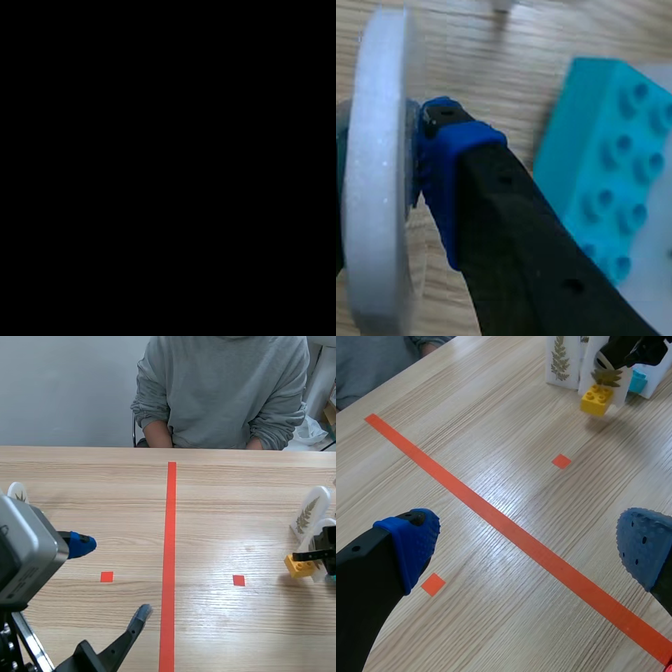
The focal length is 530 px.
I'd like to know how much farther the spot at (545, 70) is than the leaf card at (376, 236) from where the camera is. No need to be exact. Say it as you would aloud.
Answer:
Four inches
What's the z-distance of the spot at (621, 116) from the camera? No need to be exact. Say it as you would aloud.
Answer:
Six inches
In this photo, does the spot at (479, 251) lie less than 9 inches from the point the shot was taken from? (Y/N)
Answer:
Y
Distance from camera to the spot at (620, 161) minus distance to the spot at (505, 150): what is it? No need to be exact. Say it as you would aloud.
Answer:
Two inches
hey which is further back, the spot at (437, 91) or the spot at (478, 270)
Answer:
The spot at (437, 91)
